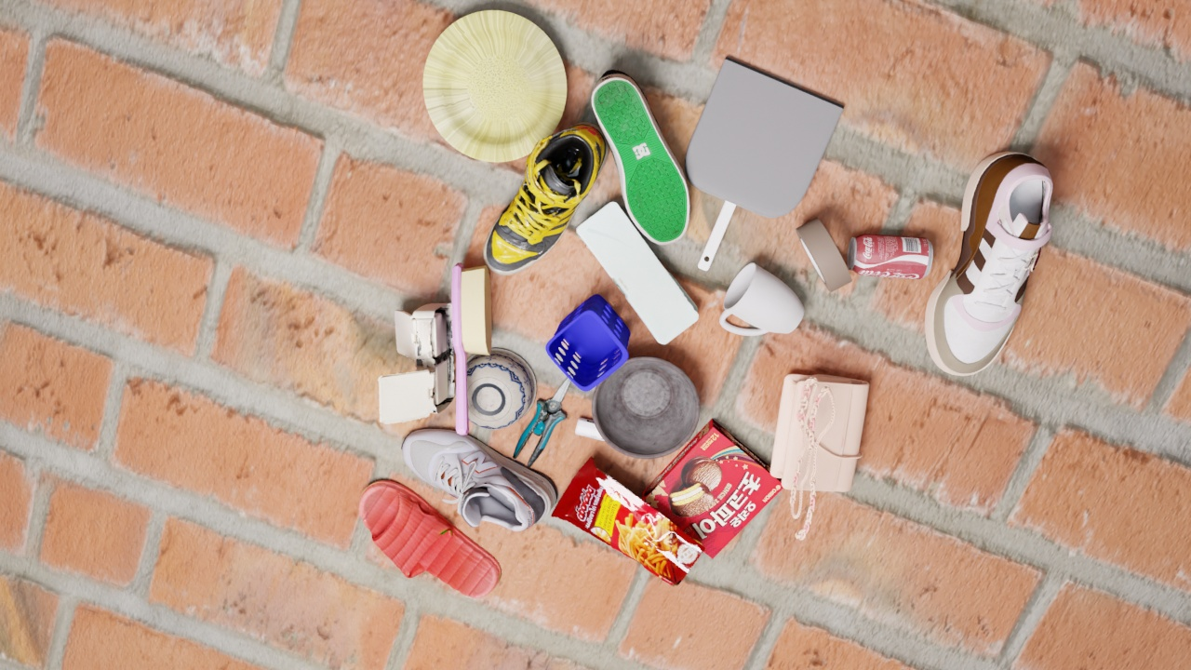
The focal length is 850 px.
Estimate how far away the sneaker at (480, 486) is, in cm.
120.1
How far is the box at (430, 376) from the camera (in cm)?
113.1
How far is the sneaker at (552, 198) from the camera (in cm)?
109.3
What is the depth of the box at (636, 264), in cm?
113.9
